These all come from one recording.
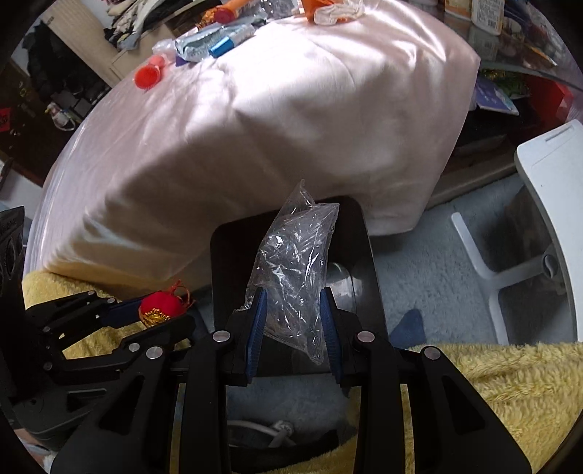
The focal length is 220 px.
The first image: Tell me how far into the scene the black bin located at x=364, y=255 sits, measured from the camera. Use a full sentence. The scene depth at the black bin located at x=364, y=255 is 232 mm.
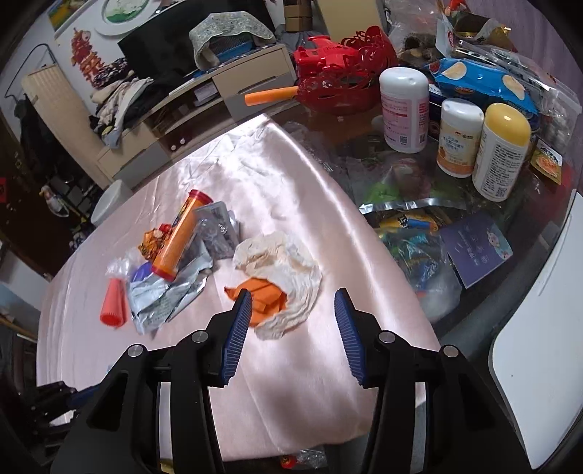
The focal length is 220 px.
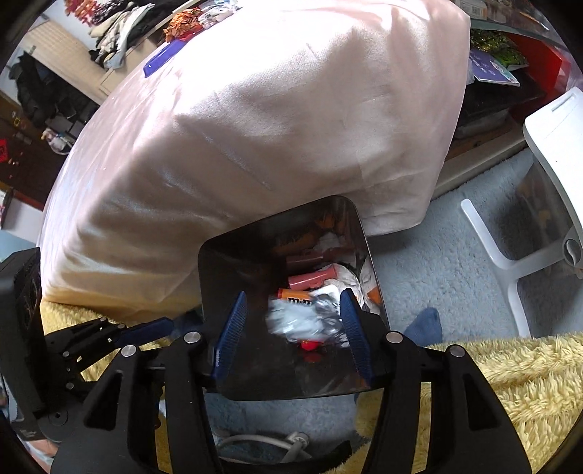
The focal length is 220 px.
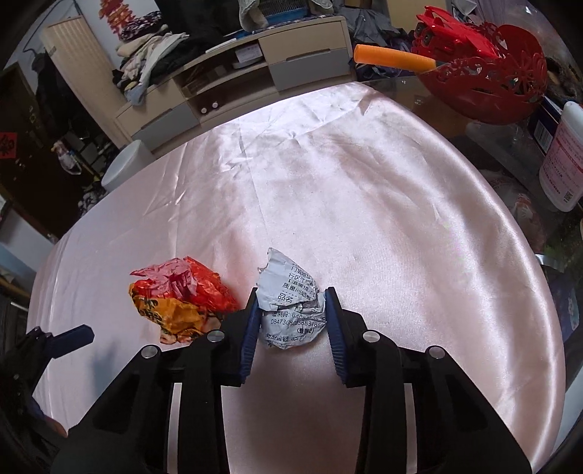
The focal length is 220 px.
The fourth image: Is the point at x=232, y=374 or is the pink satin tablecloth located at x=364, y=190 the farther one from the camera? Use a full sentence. Comparing the pink satin tablecloth located at x=364, y=190 and the point at x=232, y=374, the more distant object is the pink satin tablecloth located at x=364, y=190.
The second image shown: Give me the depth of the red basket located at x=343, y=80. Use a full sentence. The image puts the red basket located at x=343, y=80 at a depth of 254 mm.
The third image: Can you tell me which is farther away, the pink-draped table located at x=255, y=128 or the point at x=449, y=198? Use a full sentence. Of the pink-draped table located at x=255, y=128 and the point at x=449, y=198, the more distant from the viewpoint is the point at x=449, y=198.
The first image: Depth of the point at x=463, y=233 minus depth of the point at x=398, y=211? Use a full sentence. The range offset of the point at x=463, y=233 beyond the point at x=398, y=211 is 120 mm.
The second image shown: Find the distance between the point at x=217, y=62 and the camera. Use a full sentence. The camera is separated from the point at x=217, y=62 by 1037 mm.
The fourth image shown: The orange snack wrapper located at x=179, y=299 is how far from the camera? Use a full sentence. The orange snack wrapper located at x=179, y=299 has a depth from the camera of 114 mm.
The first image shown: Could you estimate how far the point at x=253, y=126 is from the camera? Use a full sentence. The range from the camera to the point at x=253, y=126 is 137 mm.
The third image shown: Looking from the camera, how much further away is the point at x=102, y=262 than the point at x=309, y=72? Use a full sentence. The depth gap between the point at x=309, y=72 and the farther point at x=102, y=262 is 77 mm.
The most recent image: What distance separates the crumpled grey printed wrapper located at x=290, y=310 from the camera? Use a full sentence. The depth of the crumpled grey printed wrapper located at x=290, y=310 is 109 mm.
